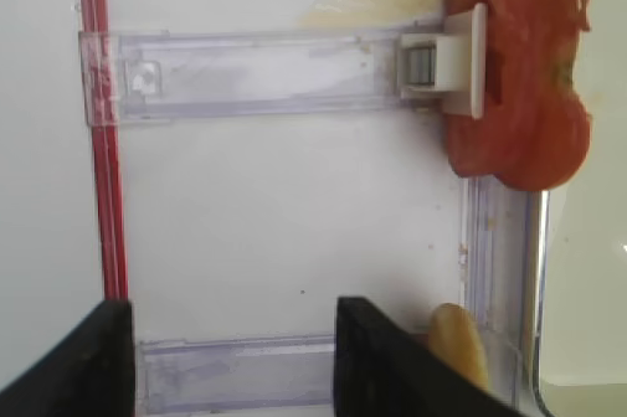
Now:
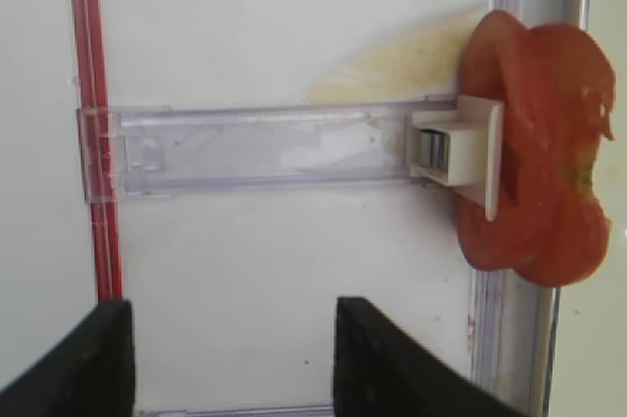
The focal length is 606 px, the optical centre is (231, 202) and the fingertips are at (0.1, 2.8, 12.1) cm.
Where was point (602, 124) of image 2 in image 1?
[580, 18]
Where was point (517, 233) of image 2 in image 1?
[501, 132]
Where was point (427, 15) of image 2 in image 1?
out of view
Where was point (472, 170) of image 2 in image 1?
[458, 75]
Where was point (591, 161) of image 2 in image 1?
[571, 60]
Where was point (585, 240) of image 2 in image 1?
[567, 135]
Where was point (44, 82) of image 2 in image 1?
[46, 6]
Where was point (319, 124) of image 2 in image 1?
[313, 49]
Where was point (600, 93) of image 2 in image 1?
out of view
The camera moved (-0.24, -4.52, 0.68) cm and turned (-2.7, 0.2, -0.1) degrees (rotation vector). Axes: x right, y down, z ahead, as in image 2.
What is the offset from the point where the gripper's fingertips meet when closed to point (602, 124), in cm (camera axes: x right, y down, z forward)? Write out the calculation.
In image 1: (580, 18)
Lens distortion: small
With the camera's turn undone = (580, 18) rotated by (2.7, -0.2, 0.1) degrees = (583, -13)
Shift in y = -13 − 124 = -137 px
Pixels from centre = -13 − 202 = -215 px
Depth = (focal length × move down − pixels from centre × move ahead) ÷ shift = (606 × (-4.52) − (-215) × 0.68) ÷ (-137) = (-2739.12 − (-146.2)) ÷ (-137) = -2592.92 ÷ (-137) = 18.9 cm
Right of the camera ≈ 11.4 cm
Down from the camera ≈ -2.4 cm
From the fingertips = (right, down, depth) − fingertips = (11.4, -2.4, 18.9) − (0.1, 2.8, 12.1) = (11.3, -5.2, 6.8) cm
Would closing now pinch that exact spot? no
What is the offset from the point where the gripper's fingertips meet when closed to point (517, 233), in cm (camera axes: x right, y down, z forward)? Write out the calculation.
In image 1: (501, 132)
Lens distortion: small
With the camera's turn undone = (501, 132) rotated by (2.7, -0.2, 0.1) degrees = (500, 103)
Shift in y = 103 − 233 = -130 px
Pixels from centre = 103 − 202 = -99 px
Depth = (focal length × move down − pixels from centre × move ahead) ÷ shift = (606 × (-4.52) − (-99) × 0.68) ÷ (-130) = (-2739.12 − (-67.32)) ÷ (-130) = -2671.8 ÷ (-130) = 20.6 cm
Right of the camera = (x − centre x) × depth ÷ focal length = (517 − 231) × 20.6 ÷ 606 = 9.7 cm
Down from the camera = (y − centre y) × depth ÷ focal length = (233 − 202) × 20.6 ÷ 606 = 1.1 cm
From the fingertips = (right, down, depth) − fingertips = (9.7, 1.1, 20.6) − (0.1, 2.8, 12.1) = (9.6, -1.7, 8.5) cm
Would closing now pinch that exact spot? no
